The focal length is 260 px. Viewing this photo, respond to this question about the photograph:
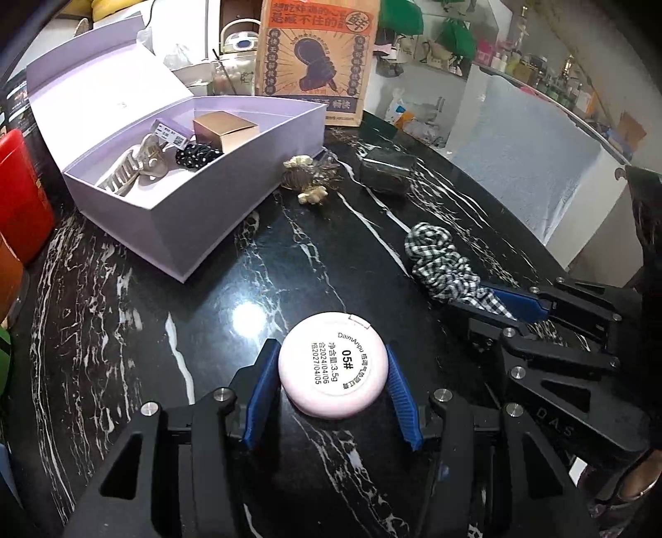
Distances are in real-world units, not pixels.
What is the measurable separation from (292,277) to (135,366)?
0.374 feet

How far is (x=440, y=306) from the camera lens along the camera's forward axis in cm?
15.6

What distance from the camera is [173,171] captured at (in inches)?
8.76

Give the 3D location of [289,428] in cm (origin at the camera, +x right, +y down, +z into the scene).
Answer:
(-1.9, 7.0, 10.5)

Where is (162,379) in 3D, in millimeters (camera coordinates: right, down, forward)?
(-91, 54, 108)

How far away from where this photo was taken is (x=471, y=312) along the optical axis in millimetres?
127

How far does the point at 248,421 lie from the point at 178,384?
0.068 metres

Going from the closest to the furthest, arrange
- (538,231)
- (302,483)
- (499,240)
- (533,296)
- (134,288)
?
(302,483) < (533,296) < (134,288) < (499,240) < (538,231)

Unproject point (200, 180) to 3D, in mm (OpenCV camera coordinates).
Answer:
(-76, -58, 127)

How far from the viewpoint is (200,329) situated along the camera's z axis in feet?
0.426

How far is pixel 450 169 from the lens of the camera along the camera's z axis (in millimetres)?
292

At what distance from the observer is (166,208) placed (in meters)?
0.112

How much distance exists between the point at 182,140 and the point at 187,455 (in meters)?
0.274

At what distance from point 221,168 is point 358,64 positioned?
276 millimetres

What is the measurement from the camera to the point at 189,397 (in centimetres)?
10.6

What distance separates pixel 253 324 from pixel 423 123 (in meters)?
2.019

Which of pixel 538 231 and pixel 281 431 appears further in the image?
pixel 538 231

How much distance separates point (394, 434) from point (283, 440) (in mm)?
54

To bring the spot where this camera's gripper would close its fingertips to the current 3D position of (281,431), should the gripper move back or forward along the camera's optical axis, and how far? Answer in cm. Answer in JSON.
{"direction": "back", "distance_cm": 2.7}

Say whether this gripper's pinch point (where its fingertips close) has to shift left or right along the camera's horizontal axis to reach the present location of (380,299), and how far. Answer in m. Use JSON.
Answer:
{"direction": "right", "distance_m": 0.032}

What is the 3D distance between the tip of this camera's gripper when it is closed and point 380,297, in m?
0.047

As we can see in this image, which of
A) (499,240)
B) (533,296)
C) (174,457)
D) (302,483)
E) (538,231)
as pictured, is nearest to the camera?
(174,457)

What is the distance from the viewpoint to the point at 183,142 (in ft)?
0.678

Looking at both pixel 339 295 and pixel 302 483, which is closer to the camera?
pixel 302 483

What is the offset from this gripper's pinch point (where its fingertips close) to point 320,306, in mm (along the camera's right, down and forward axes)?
(-5, -20, 18)

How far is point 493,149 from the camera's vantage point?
59.7cm

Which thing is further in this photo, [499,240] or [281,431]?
[499,240]
